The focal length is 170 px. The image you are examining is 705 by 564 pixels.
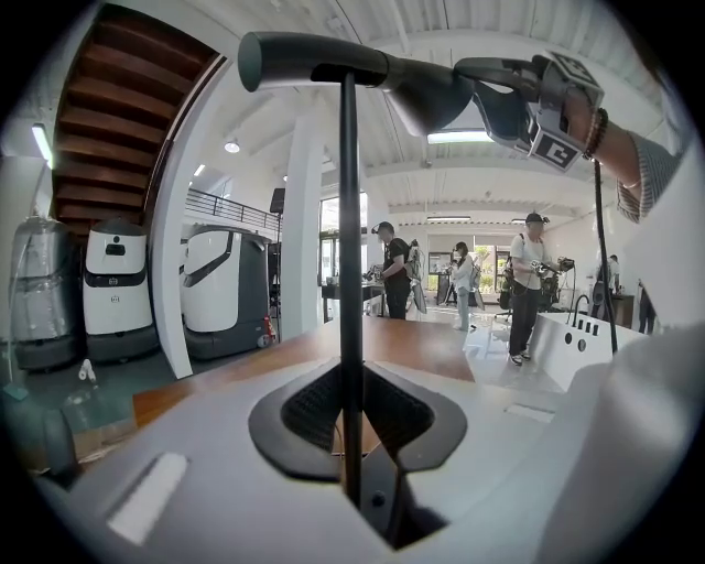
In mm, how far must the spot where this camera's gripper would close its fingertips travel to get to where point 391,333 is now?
642

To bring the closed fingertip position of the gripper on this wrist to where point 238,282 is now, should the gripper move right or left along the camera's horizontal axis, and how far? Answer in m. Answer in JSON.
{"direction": "left", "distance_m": 0.914}

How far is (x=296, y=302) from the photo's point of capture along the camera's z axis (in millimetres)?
1246

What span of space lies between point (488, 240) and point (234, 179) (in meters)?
9.749

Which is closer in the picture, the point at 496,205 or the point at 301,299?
the point at 301,299

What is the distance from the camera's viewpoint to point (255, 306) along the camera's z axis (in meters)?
1.301

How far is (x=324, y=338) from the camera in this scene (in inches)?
24.62

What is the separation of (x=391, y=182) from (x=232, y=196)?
598.3 cm

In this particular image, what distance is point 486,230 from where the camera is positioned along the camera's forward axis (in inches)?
184.13

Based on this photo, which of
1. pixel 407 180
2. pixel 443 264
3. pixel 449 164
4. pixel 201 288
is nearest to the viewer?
pixel 201 288

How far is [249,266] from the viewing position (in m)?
1.257

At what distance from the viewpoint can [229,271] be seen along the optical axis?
111.4 cm

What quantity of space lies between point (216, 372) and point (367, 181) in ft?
10.817

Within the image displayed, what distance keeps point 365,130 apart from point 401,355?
8.501 feet

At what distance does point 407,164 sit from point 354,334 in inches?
122.47

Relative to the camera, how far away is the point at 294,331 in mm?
1267

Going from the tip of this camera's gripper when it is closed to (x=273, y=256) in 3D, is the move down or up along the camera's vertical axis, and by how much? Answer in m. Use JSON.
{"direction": "up", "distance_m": 0.444}

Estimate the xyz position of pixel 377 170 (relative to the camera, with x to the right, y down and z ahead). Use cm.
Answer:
(43.2, -189.9, 256.0)

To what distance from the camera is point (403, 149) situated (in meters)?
2.097

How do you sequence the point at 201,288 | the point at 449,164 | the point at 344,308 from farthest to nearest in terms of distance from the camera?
the point at 449,164 → the point at 201,288 → the point at 344,308

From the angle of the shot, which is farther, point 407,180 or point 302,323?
point 407,180

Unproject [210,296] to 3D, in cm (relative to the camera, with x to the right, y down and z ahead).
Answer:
(-103.7, 12.7, 100.3)

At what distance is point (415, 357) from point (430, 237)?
5963 millimetres

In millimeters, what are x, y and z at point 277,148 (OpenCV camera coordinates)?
(-2752, -4822, 4837)

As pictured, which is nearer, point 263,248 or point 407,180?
point 263,248

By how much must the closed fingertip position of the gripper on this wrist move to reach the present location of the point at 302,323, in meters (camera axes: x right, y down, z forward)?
(-0.394, 0.285, 1.123)

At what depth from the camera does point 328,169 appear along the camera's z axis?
224.33 inches
